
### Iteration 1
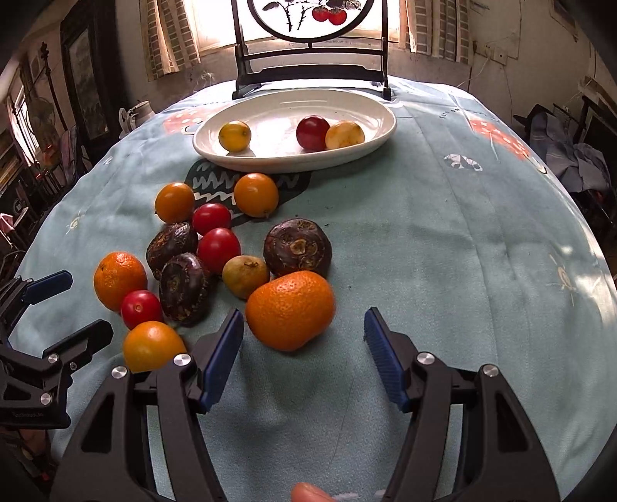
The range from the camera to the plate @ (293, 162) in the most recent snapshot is 189 millimeters.
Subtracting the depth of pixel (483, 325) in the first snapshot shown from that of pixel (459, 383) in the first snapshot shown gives -46 millimeters.

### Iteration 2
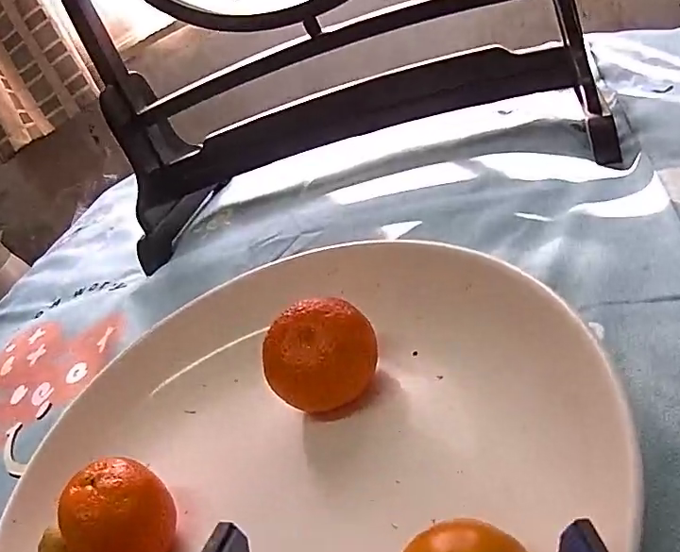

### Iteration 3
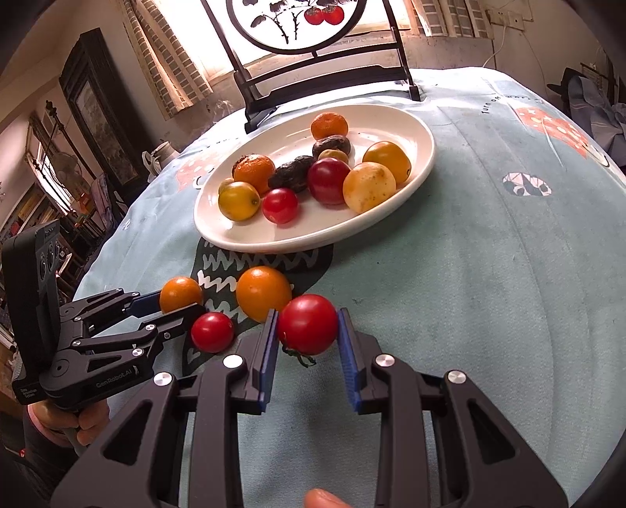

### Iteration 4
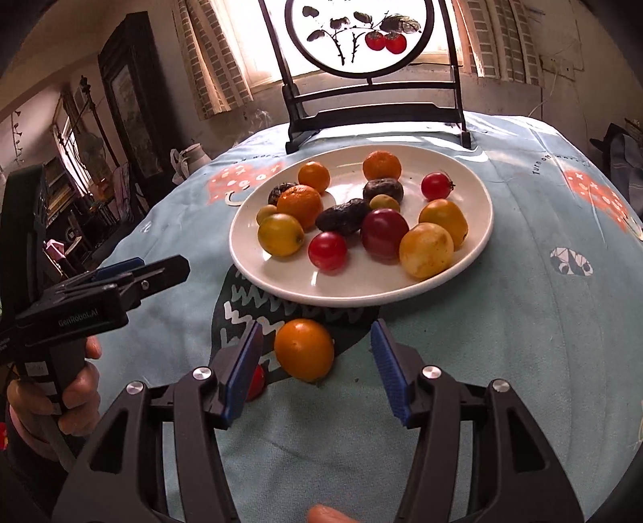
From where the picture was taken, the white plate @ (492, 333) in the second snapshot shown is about 205 millimeters away.

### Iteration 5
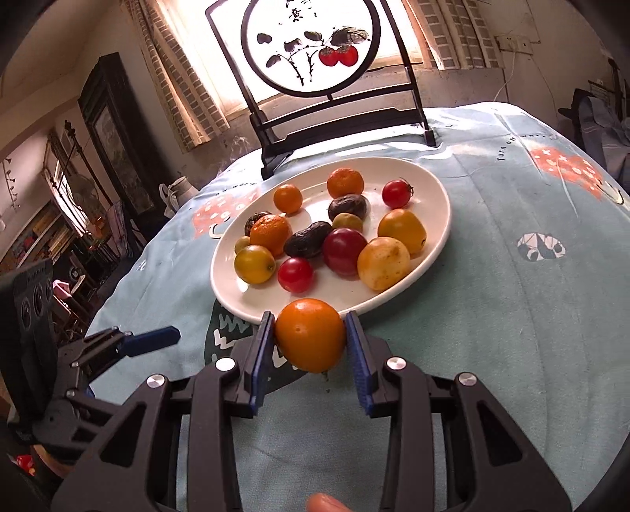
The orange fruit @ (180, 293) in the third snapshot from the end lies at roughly 165 millimeters from the camera.
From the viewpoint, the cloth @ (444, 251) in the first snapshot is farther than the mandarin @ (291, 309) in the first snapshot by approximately 46 millimeters.
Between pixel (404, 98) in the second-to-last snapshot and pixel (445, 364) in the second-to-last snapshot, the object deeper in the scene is pixel (404, 98) in the second-to-last snapshot.
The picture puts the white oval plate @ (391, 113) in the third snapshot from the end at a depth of 235 millimeters.
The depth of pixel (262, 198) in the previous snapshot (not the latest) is 284 millimeters.
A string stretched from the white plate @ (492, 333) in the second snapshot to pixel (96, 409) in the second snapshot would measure 191 millimeters.
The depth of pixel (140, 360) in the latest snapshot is 225 millimeters.
